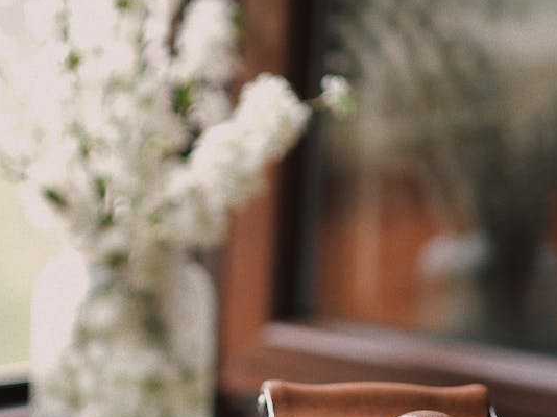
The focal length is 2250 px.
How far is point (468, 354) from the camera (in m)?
1.681
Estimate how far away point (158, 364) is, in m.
1.536
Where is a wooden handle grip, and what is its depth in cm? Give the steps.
Position in the image: (373, 402)
Edge pixels: (272, 402), (488, 402)
Size in the image = 488 − 272 = 216 px
True size ≈ 11.6 cm
Distance from the camera = focal length × true size ÷ size in the image = 2250 × 11.6 ÷ 216 = 120.8 cm
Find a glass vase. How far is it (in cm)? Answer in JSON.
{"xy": [121, 371], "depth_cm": 152.3}
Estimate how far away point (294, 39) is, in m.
1.777
